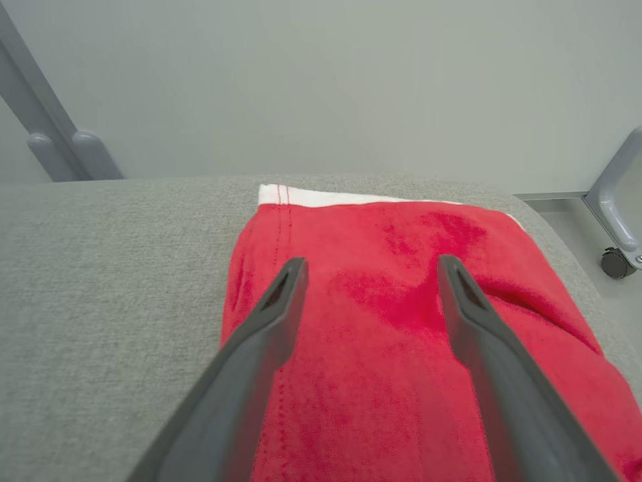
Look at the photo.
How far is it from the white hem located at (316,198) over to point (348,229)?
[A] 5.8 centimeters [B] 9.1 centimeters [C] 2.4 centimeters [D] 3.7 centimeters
D
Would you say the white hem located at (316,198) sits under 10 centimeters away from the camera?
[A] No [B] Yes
A
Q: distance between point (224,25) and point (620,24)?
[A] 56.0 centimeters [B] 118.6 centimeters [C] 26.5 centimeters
A
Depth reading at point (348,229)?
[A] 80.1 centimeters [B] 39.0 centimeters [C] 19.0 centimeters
C
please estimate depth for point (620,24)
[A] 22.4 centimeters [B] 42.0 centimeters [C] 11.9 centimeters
B
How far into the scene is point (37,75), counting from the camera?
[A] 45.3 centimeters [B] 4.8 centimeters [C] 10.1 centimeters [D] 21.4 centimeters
A
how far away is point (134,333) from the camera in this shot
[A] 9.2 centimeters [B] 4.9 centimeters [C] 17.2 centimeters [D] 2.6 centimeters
C
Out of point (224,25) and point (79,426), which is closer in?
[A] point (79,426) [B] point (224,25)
A
